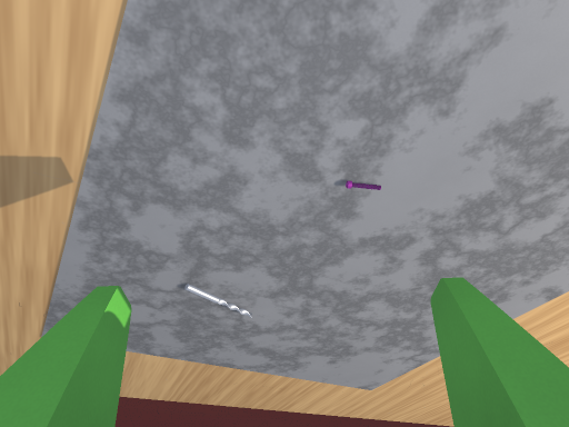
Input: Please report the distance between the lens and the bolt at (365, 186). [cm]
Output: 22.6 cm.
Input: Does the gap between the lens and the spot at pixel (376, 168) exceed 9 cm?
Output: Yes
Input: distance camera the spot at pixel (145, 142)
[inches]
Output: 7.9 in or so.
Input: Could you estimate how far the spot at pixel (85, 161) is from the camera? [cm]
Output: 21.0 cm or so.
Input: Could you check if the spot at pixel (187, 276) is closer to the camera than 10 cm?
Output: No
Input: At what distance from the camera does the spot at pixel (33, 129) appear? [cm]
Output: It's roughly 19.4 cm from the lens.
